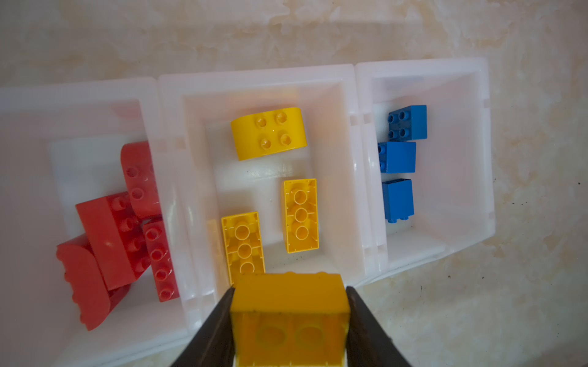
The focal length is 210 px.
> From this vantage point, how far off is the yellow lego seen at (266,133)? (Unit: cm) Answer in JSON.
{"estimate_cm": 16.4}
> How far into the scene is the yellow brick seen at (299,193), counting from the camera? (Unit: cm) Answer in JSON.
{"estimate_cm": 19.8}
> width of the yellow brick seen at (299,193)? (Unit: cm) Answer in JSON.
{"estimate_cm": 3.5}
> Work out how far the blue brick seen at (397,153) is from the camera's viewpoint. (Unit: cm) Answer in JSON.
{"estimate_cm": 22.2}
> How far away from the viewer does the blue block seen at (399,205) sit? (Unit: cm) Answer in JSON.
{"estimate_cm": 22.7}
